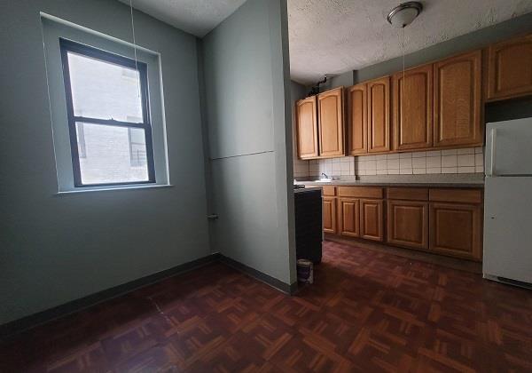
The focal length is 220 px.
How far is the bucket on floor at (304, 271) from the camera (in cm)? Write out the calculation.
Edges: (305, 259), (305, 283)
True size ≈ 22.8 cm
Apparent size = 283 − 259 = 24 px
Distance from the camera = focal length × true size ÷ apparent size = 220 × 22.8 ÷ 24 = 209.0 cm
